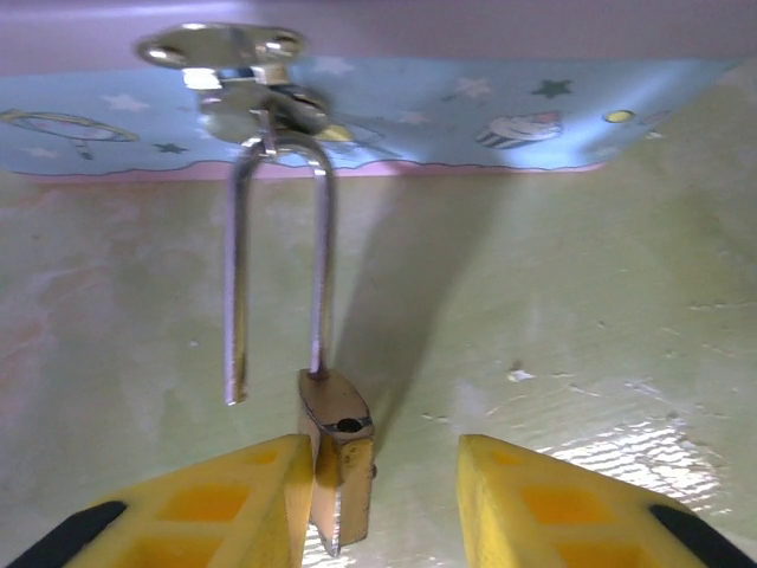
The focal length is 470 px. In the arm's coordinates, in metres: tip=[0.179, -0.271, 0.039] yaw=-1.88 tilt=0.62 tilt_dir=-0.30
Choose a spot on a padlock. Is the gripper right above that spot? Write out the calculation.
Padlock: pixel (337, 462)
Spot straight below the gripper: (384, 423)
Error right in the image ~ -0.010 m
Error up in the image ~ -0.006 m
Image right, in the arm's axes = (cos(yaw), sin(yaw)) = (cos(-1.88), sin(-1.88)) = (-0.304, -0.953)
Image up, in the arm's axes = (-sin(yaw), cos(yaw)) = (0.953, -0.304)
Move = error right * image right + error up * image up = -0.010 * (-0.304, -0.953) + (-0.006) * (0.953, -0.304) = (-0.003, 0.011) m
Goal = tip + move = (0.179, -0.271) + (-0.003, 0.011) = (0.176, -0.260) m
Distance to move = sqrt((-0.003)**2 + 0.011**2) = 0.011 m
Lined up (within 0.02 m)? 0.011 < 0.02, so yes
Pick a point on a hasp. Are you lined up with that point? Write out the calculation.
Hasp: pixel (225, 50)
Spot straight below the gripper: (384, 423)
Error right in the image ~ -0.022 m
Error up in the image ~ 0.058 m
Image right, in the arm's axes = (cos(yaw), sin(yaw)) = (cos(-1.88), sin(-1.88)) = (-0.304, -0.953)
Image up, in the arm's axes = (-sin(yaw), cos(yaw)) = (0.953, -0.304)
Move = error right * image right + error up * image up = -0.022 * (-0.304, -0.953) + 0.058 * (0.953, -0.304) = (0.062, 0.003) m
Goal = tip + move = (0.179, -0.271) + (0.062, 0.003) = (0.241, -0.268) m
Distance to move = sqrt(0.062**2 + 0.003**2) = 0.062 m
Lined up (within 0.02 m)? 0.062 >= 0.02, so no
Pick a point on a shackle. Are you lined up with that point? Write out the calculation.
Shackle: pixel (321, 272)
Spot straight below the gripper: (384, 423)
Error right in the image ~ -0.017 m
Error up in the image ~ 0.036 m
Image right, in the arm's axes = (cos(yaw), sin(yaw)) = (cos(-1.88), sin(-1.88)) = (-0.304, -0.953)
Image up, in the arm's axes = (-sin(yaw), cos(yaw)) = (0.953, -0.304)
Move = error right * image right + error up * image up = -0.017 * (-0.304, -0.953) + 0.036 * (0.953, -0.304) = (0.039, 0.005) m
Goal = tip + move = (0.179, -0.271) + (0.039, 0.005) = (0.218, -0.266) m
Distance to move = sqrt(0.039**2 + 0.005**2) = 0.039 m
Lined up (within 0.02 m)? 0.039 >= 0.02, so no
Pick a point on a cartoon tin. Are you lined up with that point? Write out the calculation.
Cartoon tin: pixel (472, 114)
Spot straight below the gripper: (384, 423)
Error right in the image ~ 0.017 m
Error up in the image ~ 0.062 m
Image right, in the arm's axes = (cos(yaw), sin(yaw)) = (cos(-1.88), sin(-1.88)) = (-0.304, -0.953)
Image up, in the arm's axes = (-sin(yaw), cos(yaw)) = (0.953, -0.304)
Move = error right * image right + error up * image up = 0.017 * (-0.304, -0.953) + 0.062 * (0.953, -0.304) = (0.054, -0.035) m
Goal = tip + move = (0.179, -0.271) + (0.054, -0.035) = (0.233, -0.306) m
Distance to move = sqrt(0.054**2 + (-0.035)**2) = 0.064 m
Lined up (within 0.02 m)? 0.064 >= 0.02, so no
